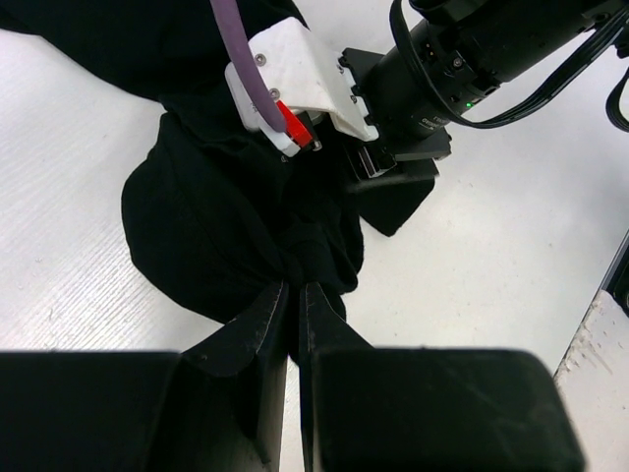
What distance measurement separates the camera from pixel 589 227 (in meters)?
0.47

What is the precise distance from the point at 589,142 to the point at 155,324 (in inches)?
21.75

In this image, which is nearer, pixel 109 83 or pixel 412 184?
pixel 109 83

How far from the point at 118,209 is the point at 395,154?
0.21 metres

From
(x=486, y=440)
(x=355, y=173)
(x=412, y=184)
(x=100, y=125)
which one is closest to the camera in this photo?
(x=486, y=440)

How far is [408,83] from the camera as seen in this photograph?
0.21 m

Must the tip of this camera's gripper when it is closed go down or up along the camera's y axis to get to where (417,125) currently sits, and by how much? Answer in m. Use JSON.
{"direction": "up", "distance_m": 0.085}

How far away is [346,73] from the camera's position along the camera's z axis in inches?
8.62

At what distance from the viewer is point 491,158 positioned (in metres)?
0.43

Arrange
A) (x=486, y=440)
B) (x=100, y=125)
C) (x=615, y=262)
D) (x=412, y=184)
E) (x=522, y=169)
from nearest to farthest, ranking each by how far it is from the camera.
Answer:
(x=486, y=440)
(x=100, y=125)
(x=412, y=184)
(x=522, y=169)
(x=615, y=262)

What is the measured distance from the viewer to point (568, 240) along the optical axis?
1.508 ft

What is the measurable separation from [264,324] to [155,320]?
22.4 centimetres

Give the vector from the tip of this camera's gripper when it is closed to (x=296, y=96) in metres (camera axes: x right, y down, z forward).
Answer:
(-0.001, -0.085, 0.030)

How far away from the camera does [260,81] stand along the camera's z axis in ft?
0.49

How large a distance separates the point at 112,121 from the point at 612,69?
62.8cm

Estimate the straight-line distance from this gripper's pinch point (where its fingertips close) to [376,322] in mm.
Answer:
227

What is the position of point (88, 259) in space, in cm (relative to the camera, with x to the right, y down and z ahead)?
(-16.2, 1.2, 27.9)

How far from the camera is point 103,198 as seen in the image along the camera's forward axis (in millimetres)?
286

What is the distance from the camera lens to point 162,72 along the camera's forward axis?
29.2cm

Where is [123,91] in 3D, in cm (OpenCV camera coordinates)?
(-14.6, -11.8, 29.8)

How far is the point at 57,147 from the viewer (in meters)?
0.28

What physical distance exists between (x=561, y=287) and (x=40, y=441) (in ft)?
1.73

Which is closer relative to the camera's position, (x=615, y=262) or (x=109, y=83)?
(x=109, y=83)

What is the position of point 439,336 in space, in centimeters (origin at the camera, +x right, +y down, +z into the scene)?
(12.9, 9.4, 38.2)

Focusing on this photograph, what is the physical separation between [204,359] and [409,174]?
0.711ft

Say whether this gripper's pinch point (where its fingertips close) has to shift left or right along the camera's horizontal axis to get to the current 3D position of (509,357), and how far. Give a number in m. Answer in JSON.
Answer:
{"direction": "right", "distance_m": 0.023}

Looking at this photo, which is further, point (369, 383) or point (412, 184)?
point (412, 184)
